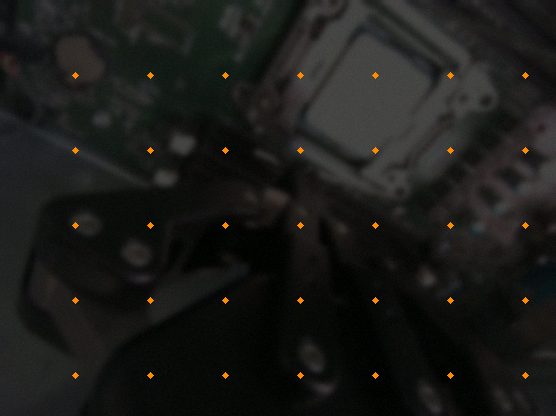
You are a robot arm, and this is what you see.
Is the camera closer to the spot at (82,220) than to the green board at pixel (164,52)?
yes
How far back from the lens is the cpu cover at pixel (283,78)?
Maybe 5.8 inches.
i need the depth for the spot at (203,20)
Roughly 5.5 inches from the viewpoint.
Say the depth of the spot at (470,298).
About 8.6 inches from the camera.
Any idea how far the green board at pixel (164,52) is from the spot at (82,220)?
The distance is about 4.1 inches.
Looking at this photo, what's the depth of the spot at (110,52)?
The spot at (110,52) sits about 5.9 inches away.
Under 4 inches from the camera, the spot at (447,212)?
no
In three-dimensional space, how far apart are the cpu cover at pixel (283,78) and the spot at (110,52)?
3.0 inches or so.
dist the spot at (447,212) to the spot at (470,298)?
~3.1 inches
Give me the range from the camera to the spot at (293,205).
The camera is 4.7 inches from the spot at (293,205).
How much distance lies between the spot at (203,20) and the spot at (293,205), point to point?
They're about 3.4 inches apart.
